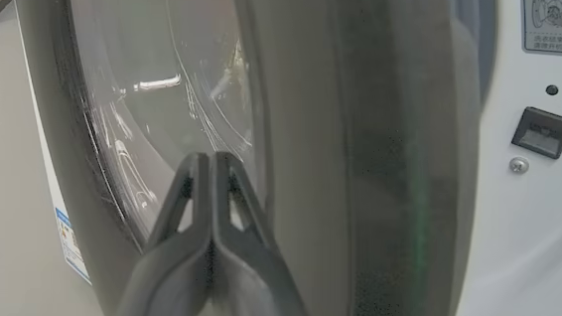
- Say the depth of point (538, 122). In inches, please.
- 10 in.
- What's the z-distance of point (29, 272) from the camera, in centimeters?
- 70 cm.
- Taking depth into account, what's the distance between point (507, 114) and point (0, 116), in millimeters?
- 1041 mm.
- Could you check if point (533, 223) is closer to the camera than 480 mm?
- Yep.
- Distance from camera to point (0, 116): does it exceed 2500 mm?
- Nope.
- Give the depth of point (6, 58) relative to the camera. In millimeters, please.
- 1200 mm.
